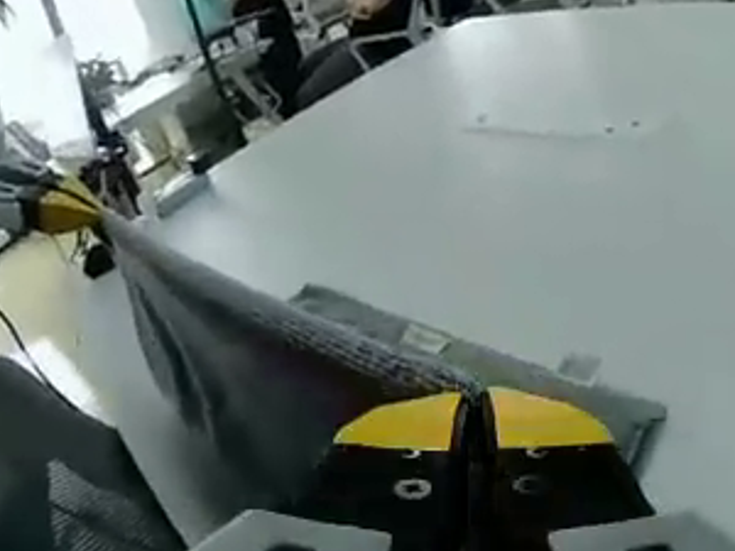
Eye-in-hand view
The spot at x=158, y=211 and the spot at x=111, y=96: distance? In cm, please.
approx. 261.8 centimetres
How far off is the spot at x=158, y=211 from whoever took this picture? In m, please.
approx. 0.837 metres
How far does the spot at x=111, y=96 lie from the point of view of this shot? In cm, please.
approx. 289.4 centimetres
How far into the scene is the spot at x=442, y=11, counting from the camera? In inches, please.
approx. 104.2 inches
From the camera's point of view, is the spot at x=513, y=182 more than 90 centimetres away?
nope
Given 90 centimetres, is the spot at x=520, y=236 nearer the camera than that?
yep
